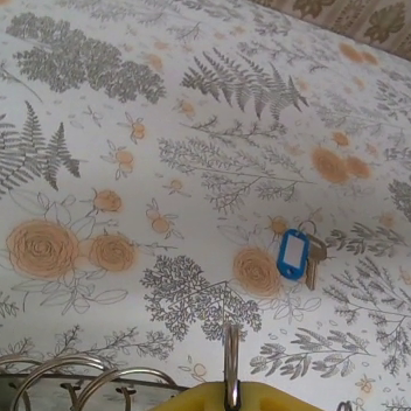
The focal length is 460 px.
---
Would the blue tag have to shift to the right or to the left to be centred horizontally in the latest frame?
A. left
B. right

A. left

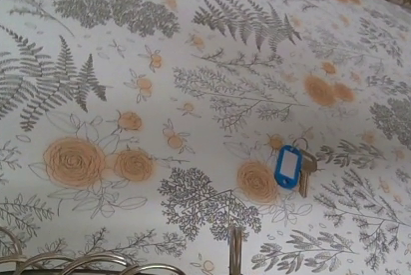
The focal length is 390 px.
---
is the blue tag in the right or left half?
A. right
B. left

A. right

